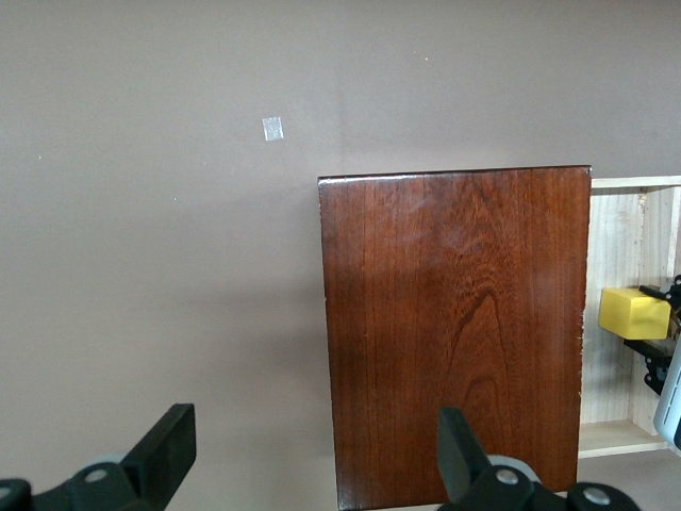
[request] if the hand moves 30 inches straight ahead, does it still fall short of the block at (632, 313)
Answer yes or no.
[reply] No
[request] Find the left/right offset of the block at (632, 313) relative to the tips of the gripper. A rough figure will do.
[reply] 0.33 meters to the right
